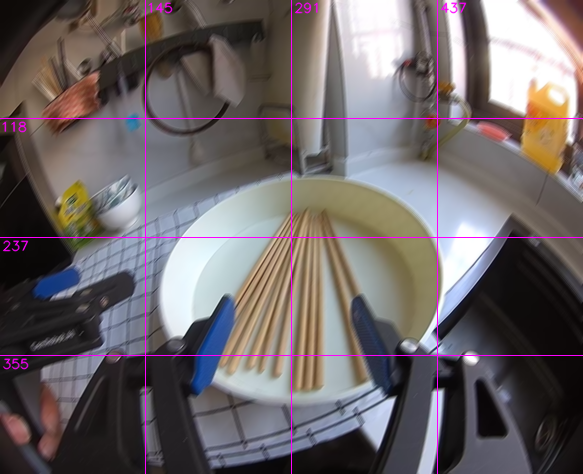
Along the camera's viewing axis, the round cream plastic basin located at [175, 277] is 23 centimeters out.
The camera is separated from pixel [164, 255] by 36 centimeters.
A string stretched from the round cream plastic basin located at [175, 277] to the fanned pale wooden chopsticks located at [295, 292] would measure 14 centimeters.
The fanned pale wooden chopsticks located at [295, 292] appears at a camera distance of 24 centimeters.
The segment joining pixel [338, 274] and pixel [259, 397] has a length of 16 centimeters.
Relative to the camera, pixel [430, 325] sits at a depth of 13 centimeters.
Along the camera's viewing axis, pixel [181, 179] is 56 centimeters out.
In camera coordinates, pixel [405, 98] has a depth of 43 centimeters.
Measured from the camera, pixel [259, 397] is 12 centimeters away.
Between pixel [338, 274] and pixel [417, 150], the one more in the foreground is pixel [338, 274].
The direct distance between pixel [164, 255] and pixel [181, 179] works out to 30 centimeters.
